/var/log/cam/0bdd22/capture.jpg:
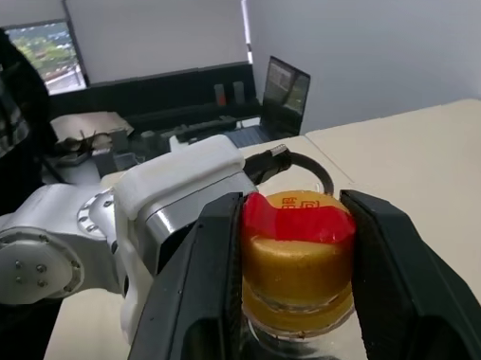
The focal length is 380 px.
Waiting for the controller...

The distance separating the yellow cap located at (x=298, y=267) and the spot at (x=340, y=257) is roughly 1.0 cm.
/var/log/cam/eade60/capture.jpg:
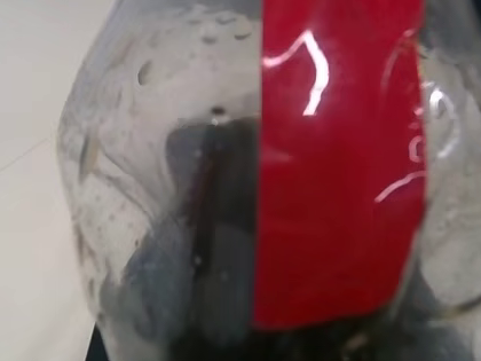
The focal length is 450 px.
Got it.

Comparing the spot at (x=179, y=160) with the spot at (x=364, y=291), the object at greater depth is the spot at (x=179, y=160).
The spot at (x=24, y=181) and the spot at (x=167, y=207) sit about 21.0 cm from each other.
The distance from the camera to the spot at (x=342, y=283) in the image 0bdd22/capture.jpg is 8.5 cm.
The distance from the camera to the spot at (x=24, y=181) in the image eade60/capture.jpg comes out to 29.5 cm.
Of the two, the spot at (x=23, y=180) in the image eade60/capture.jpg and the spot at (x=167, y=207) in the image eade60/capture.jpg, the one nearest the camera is the spot at (x=167, y=207) in the image eade60/capture.jpg.
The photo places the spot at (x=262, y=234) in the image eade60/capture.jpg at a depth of 9.8 cm.
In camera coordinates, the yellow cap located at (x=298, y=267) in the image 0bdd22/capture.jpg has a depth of 7.9 cm.
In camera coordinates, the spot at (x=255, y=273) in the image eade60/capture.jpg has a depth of 9.0 cm.
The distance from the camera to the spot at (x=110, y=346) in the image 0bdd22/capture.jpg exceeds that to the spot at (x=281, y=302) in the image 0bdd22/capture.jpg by 25.8 cm.
